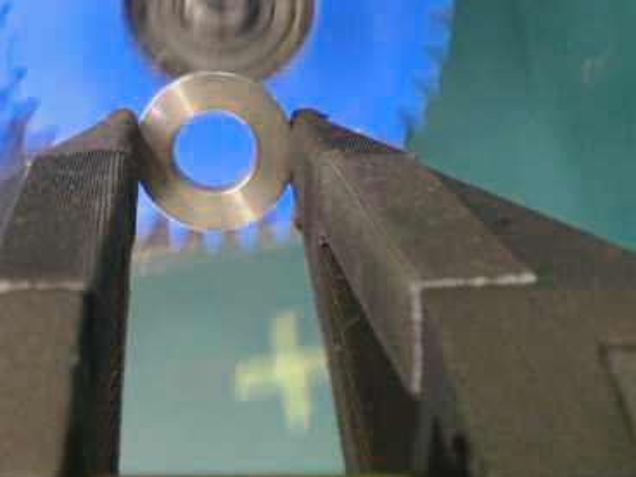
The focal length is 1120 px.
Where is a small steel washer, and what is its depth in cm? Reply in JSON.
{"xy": [203, 208], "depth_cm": 16.0}
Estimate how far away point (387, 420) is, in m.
0.118
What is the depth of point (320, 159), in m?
0.132
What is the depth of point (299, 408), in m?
0.269
